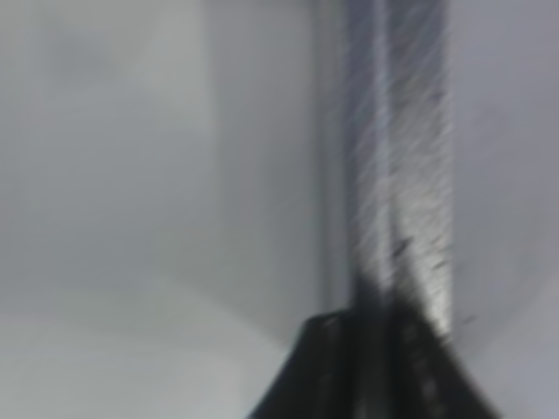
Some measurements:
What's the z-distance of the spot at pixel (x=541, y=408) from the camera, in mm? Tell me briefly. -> Depth: 120 mm.
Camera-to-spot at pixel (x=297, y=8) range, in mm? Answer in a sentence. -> The camera is 97 mm from the spot at pixel (x=297, y=8).
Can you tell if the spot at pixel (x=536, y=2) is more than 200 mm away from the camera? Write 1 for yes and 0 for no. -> 0
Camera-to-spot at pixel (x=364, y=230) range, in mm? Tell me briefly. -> 104 mm, roughly.
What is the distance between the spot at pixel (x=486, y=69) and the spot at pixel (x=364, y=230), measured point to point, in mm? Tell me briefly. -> ~27 mm
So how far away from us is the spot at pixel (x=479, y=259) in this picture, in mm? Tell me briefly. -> Somewhere near 110 mm.
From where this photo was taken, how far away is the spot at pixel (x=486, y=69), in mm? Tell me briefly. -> Looks like 99 mm.
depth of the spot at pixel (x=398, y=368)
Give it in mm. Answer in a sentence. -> The depth is 101 mm.
